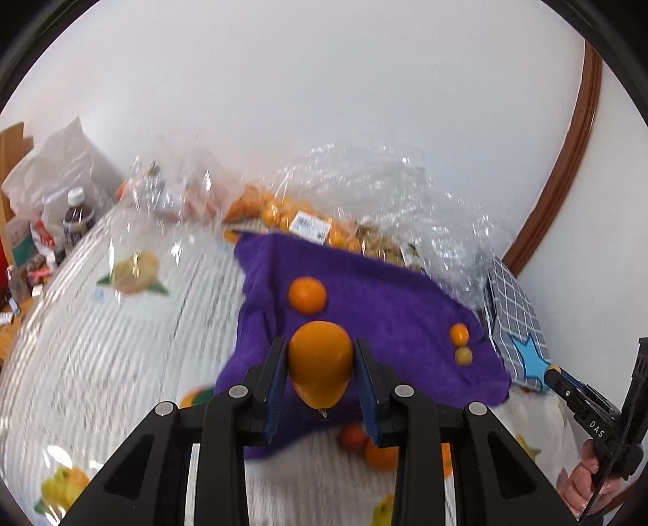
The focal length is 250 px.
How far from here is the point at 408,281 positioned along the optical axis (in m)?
0.373

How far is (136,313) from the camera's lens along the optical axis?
7.38 inches

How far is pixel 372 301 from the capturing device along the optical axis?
33.3 centimetres

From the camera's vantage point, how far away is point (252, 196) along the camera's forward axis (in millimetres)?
381

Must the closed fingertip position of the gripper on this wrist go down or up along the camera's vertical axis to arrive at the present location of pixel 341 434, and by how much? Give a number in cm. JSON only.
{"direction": "down", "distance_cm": 8.9}

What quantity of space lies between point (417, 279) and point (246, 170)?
0.356m

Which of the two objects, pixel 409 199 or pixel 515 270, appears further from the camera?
pixel 515 270

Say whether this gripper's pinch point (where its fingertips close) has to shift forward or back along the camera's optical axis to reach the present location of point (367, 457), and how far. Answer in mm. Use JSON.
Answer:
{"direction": "forward", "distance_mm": 29}

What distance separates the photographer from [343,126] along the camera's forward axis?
388 millimetres

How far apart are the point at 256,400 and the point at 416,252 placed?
384mm

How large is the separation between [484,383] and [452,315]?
0.474 feet

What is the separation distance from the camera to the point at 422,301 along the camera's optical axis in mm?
376

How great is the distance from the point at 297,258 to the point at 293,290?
67 mm

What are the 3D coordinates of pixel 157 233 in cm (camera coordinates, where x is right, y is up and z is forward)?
(-18.7, 5.4, 23.9)

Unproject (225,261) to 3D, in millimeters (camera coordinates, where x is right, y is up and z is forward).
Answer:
(-116, 24, 290)

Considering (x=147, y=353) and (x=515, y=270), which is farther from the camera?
(x=515, y=270)

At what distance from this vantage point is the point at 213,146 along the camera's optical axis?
14.90 inches

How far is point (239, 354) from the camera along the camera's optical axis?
0.591 ft

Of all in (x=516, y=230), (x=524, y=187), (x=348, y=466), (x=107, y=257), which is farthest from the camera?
(x=516, y=230)

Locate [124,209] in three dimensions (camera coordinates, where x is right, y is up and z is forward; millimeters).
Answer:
(-215, 78, 203)

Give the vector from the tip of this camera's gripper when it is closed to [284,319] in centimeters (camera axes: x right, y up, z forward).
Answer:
(-3.7, -0.5, 12.0)

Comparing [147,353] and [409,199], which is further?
[409,199]

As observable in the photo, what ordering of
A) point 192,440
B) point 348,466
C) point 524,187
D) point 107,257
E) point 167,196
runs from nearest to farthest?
point 192,440
point 348,466
point 107,257
point 167,196
point 524,187

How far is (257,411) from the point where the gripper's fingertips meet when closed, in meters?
0.064

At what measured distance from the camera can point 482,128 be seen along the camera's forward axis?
390mm

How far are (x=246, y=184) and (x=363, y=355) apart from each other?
37.7 cm

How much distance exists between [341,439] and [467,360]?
213 millimetres
